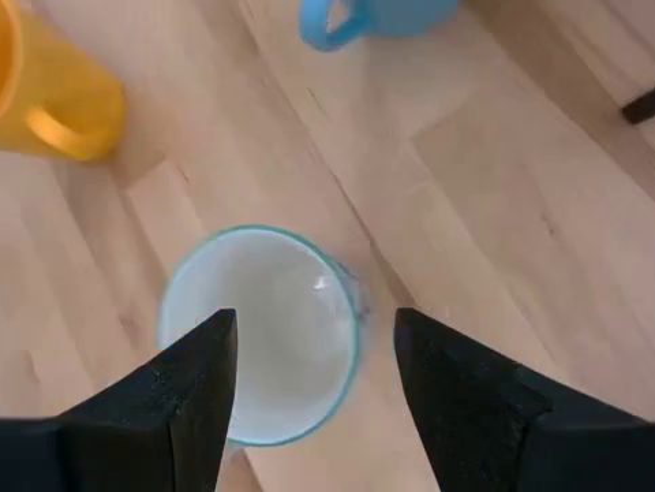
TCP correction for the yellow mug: 153 millimeters to the left, 52 millimeters up.
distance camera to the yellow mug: 238 millimeters.
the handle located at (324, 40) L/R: Right.
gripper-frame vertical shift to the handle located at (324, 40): 76 millimeters up.
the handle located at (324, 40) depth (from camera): 211 millimeters.
